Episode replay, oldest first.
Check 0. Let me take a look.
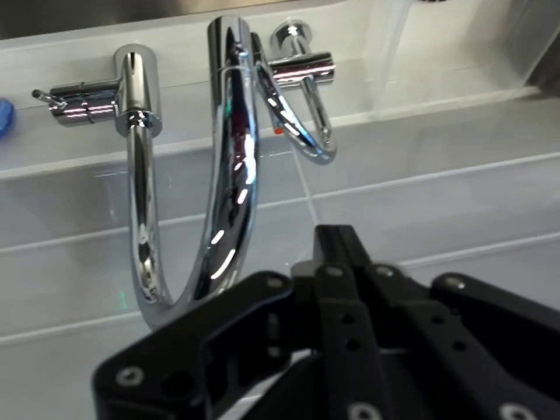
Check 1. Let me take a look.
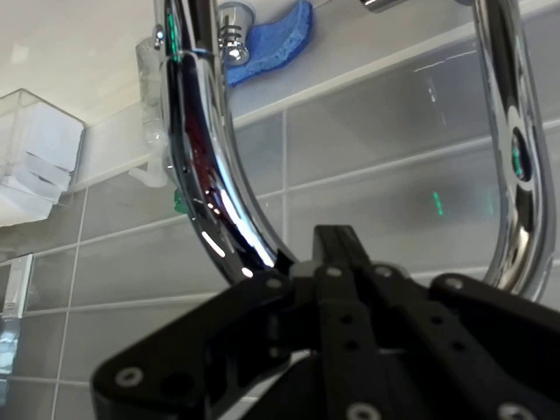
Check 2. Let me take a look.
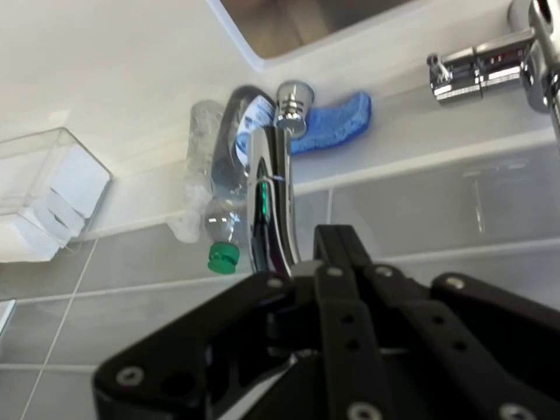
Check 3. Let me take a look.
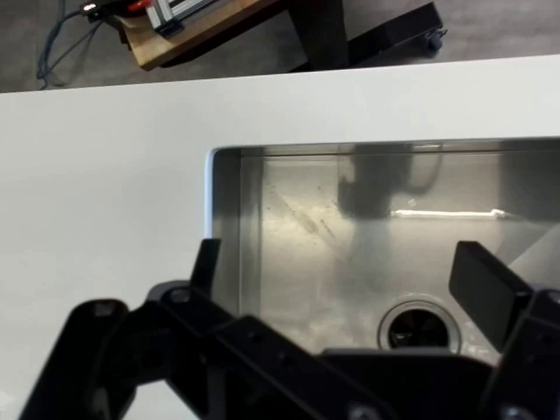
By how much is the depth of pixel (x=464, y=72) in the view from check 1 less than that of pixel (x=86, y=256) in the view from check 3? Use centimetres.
19.8 cm

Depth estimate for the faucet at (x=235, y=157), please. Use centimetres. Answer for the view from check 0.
24.7 cm

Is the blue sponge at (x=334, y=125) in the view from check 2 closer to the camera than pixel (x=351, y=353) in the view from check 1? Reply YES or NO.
NO

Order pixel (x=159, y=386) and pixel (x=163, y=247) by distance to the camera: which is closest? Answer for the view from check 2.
pixel (x=159, y=386)

